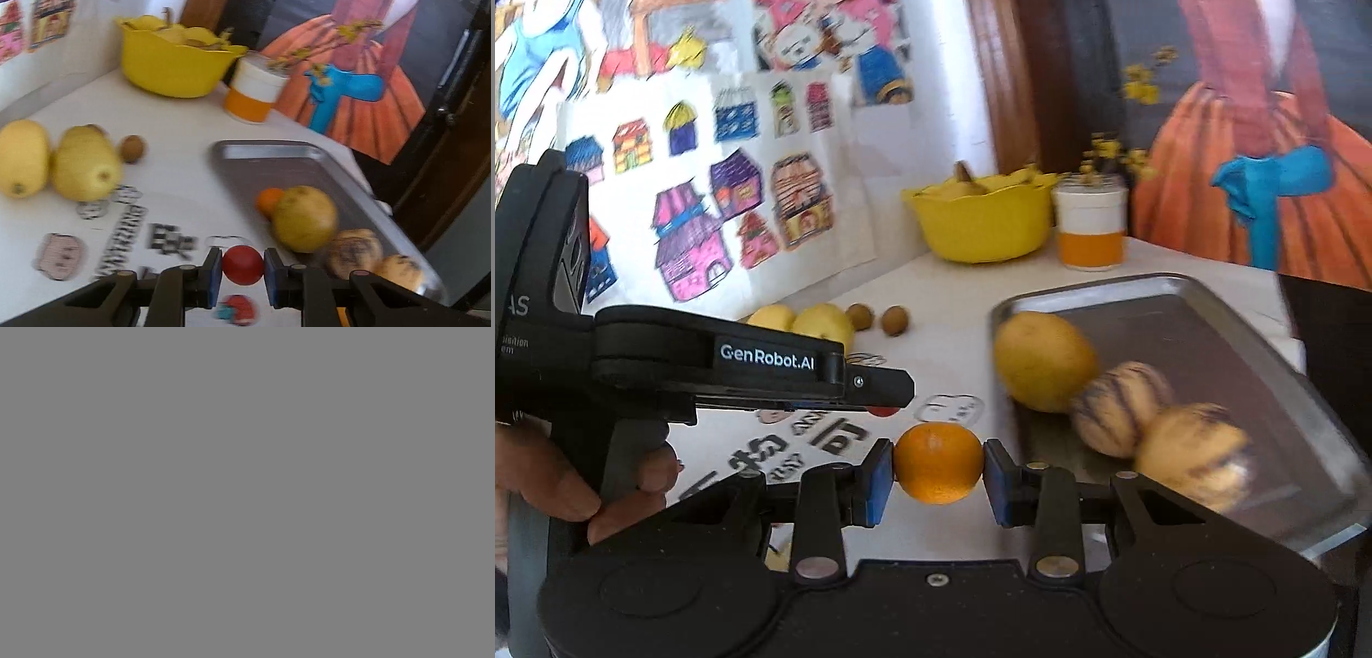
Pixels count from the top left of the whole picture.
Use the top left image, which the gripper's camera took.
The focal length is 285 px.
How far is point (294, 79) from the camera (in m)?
0.752
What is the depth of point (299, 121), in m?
0.825
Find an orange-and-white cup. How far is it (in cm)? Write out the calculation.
Pixel: (256, 91)
Endpoints: (232, 77), (276, 101)
Size in pixels = √((276 − 232)² + (101 − 77)²) = 50 px
Physical size ≈ 7.8 cm
Depth = focal length × physical size / size in pixels = 285 × 7.8 / 50 = 44.5 cm
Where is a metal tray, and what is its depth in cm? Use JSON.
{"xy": [290, 160], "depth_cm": 38.5}
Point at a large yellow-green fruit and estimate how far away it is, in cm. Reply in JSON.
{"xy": [304, 218], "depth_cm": 21.5}
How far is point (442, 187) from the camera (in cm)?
76.9
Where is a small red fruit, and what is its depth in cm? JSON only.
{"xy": [242, 264], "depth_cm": 13.0}
